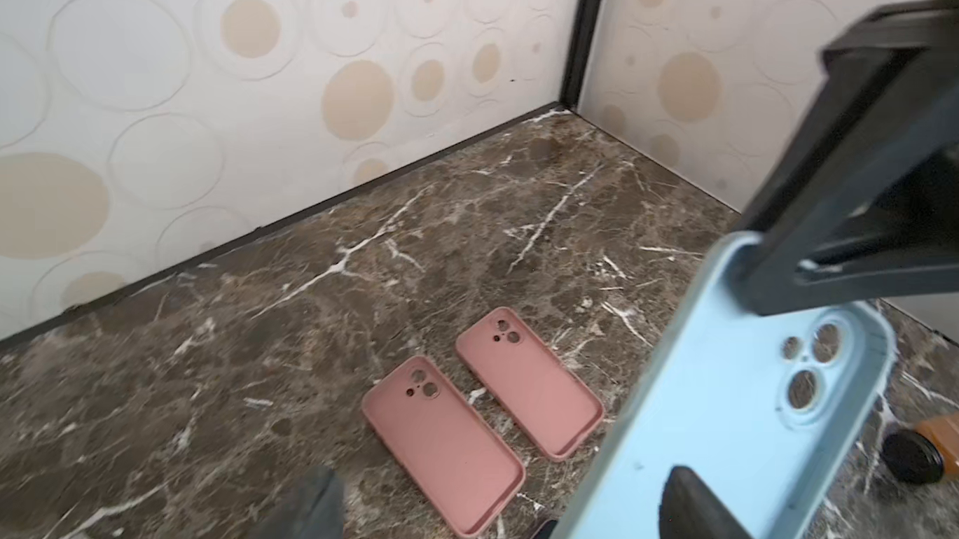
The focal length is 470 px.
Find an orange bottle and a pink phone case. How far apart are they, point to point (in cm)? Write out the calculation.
Orange bottle: pixel (947, 447), depth ≈ 41.2 cm
Pink phone case: pixel (443, 442), depth ≈ 41.4 cm
Offset across the image ≈ 44.3 cm
Depth offset = 41.4 − 41.2 = 0.2 cm
Straight-line distance = √(offset across the image² + depth offset²) = √(44.3² + 0.2²) = 44.3 cm
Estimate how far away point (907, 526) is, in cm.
40.4
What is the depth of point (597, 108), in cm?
90.2
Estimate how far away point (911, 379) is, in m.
0.51
